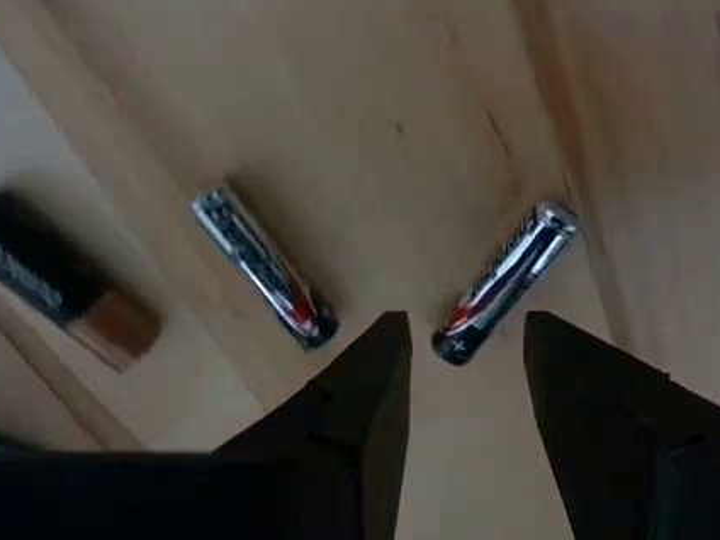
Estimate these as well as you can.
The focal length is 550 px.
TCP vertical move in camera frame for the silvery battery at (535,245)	Up.
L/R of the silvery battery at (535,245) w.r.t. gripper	Right.
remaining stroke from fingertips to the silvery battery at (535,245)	0.8 cm.
